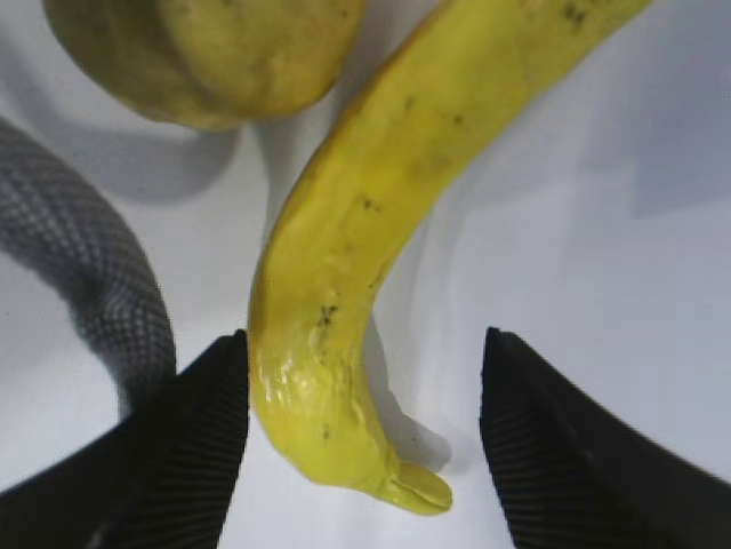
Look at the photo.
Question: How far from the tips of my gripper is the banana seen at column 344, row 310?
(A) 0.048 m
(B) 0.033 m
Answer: B

